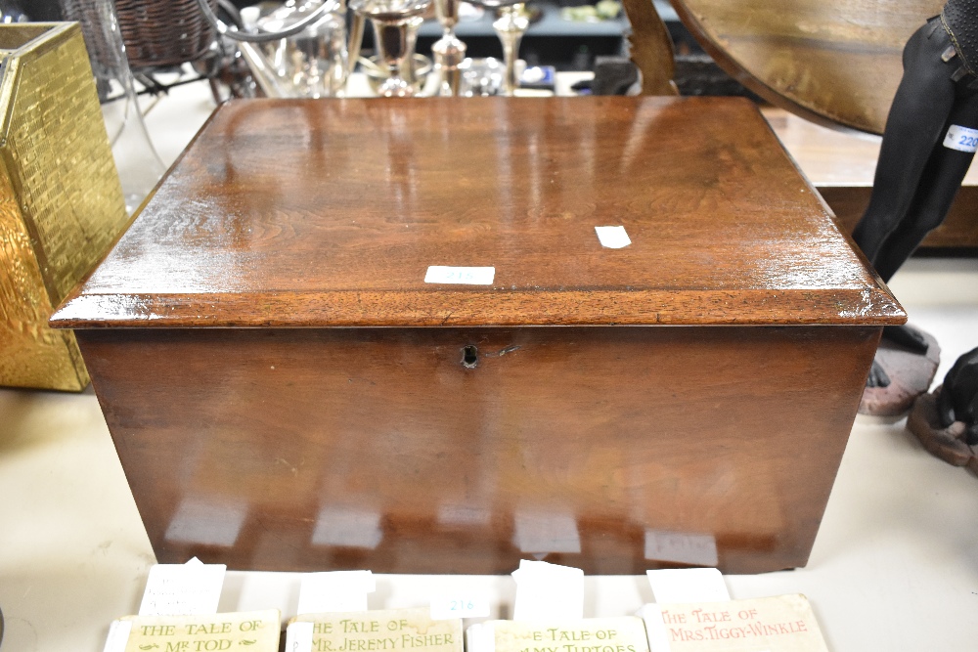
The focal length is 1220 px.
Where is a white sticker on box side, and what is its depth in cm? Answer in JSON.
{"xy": [461, 275], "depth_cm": 66.9}
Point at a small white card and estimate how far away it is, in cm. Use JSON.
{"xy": [183, 589], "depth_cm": 73.0}
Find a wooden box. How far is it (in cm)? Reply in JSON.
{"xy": [480, 379], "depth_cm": 67.4}
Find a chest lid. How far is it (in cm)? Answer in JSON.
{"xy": [480, 209], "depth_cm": 73.4}
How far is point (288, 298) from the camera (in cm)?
65.1
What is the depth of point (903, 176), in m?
0.793
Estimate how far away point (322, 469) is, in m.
0.711
